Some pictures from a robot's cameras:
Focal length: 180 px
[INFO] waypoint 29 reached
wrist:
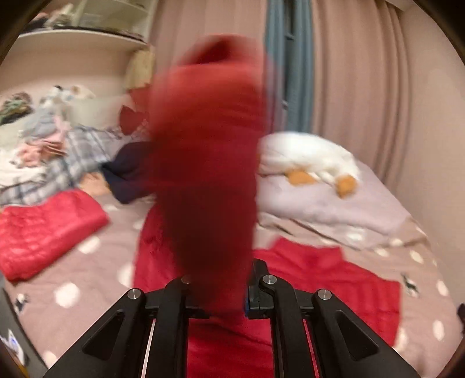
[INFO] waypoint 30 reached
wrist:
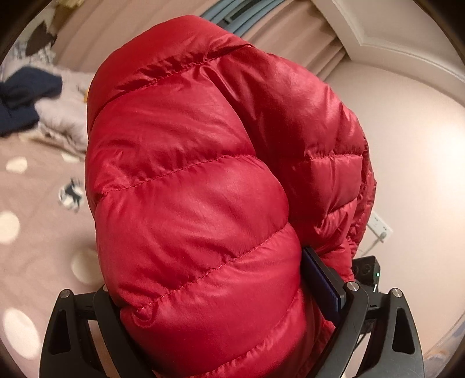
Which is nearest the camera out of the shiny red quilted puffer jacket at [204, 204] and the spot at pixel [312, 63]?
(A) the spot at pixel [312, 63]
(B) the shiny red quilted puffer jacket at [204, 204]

B

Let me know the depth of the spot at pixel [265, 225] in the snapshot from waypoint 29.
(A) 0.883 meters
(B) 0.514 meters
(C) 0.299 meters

B

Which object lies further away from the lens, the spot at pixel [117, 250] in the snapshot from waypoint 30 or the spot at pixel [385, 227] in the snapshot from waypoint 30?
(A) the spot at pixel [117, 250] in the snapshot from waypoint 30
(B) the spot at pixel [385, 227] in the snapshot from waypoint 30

B

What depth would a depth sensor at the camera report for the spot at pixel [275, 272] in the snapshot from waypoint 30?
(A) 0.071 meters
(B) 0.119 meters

A

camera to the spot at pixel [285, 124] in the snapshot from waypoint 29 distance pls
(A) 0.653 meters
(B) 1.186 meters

B

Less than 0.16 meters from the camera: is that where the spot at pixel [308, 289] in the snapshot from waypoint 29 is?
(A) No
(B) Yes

A

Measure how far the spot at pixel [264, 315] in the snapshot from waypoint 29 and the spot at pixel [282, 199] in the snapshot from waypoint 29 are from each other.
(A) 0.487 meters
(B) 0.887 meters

A

